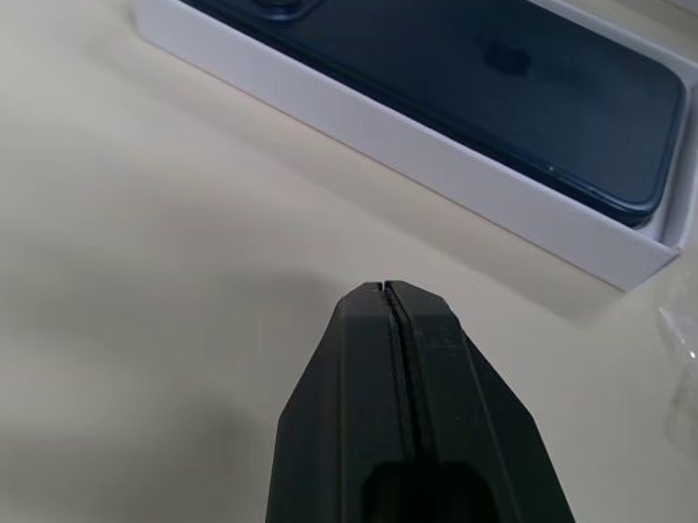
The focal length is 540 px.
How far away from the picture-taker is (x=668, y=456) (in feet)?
0.458

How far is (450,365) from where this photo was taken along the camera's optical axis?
0.068 metres

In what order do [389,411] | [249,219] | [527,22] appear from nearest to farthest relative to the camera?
1. [389,411]
2. [249,219]
3. [527,22]

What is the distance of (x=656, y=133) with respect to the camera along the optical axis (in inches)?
6.68

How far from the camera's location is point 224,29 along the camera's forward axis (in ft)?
0.508

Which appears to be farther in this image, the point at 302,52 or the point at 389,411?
the point at 302,52

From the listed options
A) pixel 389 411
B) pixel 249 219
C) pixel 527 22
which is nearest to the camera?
pixel 389 411

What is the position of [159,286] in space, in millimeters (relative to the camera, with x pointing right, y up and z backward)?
(-47, -6, -132)

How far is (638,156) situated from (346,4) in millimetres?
101

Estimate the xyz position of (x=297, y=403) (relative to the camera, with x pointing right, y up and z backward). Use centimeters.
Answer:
(-0.7, -1.8, -6.9)

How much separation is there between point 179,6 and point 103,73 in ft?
0.112

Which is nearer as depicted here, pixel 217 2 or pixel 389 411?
pixel 389 411

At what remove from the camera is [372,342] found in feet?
0.235

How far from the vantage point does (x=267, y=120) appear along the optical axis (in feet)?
0.548

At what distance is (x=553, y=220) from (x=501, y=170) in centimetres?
2.1

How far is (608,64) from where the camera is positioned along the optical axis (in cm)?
18.5

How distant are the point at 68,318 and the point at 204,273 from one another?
0.033 metres

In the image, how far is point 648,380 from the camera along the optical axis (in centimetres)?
14.9

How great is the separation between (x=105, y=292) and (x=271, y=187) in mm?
53

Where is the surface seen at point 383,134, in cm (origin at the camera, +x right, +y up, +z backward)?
(1.0, 3.7, -15.5)

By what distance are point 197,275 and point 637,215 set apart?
0.396 feet

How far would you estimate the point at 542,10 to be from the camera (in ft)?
0.638

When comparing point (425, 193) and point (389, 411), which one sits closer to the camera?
point (389, 411)
